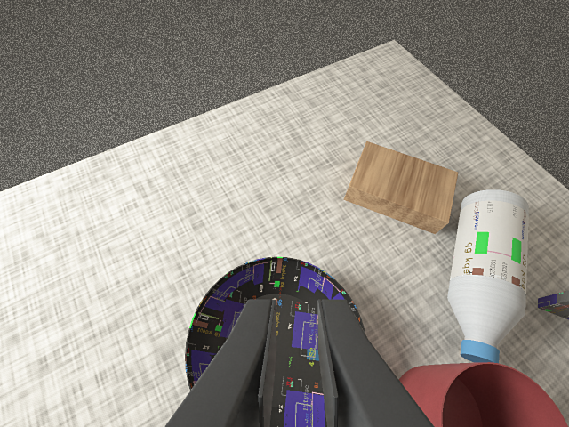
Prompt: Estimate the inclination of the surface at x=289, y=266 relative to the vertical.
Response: 27 degrees

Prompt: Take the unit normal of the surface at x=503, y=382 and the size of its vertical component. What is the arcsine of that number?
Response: 1 degree

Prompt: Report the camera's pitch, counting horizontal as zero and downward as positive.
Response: 63 degrees

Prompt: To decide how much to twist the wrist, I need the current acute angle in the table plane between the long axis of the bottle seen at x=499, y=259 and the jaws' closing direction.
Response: 68 degrees

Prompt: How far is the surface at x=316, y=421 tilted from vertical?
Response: 37 degrees

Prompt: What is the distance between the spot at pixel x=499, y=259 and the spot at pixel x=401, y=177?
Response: 5.3 in

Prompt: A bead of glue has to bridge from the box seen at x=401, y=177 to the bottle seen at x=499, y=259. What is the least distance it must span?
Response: 0.5 in

